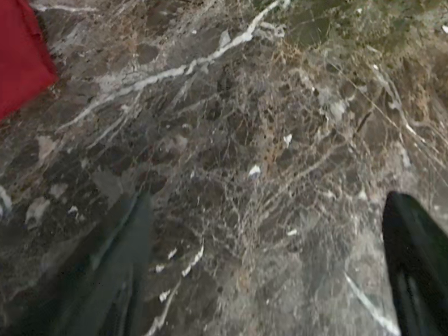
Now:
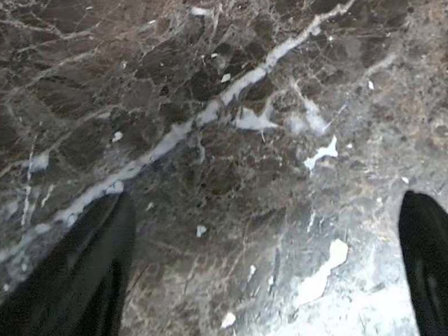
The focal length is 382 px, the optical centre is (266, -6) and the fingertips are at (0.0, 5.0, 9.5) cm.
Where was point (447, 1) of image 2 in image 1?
[249, 263]
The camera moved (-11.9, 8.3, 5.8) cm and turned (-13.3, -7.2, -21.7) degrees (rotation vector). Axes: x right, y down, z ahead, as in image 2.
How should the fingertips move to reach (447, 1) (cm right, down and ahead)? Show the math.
In image 1: (249, 263)
Lens distortion: small
Without the rotation = (249, 263) rotated by (13.3, 7.2, 21.7) degrees = (225, 134)
Shift in x = 225 - 447 = -222 px
Pixels from centre = 225 - 266 = -41 px
Depth = (focal length * move right - pixels from centre * move ahead) / shift = (382 * (-11.9) - (-41) * 5.8) / (-222) = (-4545.8 - (-237.8)) / (-222) = -4308 / (-222) = 19.4 cm
Right of the camera = (x - centre x) * depth / focal length = (447 - 266) * 19.4 / 382 = 9.2 cm
Down from the camera = (y - centre y) * depth / focal length = (1 - (-6)) * 19.4 / 382 = 0.4 cm
From the fingertips = (right, down, depth) - fingertips = (9.2, 0.4, 19.4) - (0.0, 5.0, 9.5) = (9.2, -4.6, 9.9) cm
Between the fingers? no
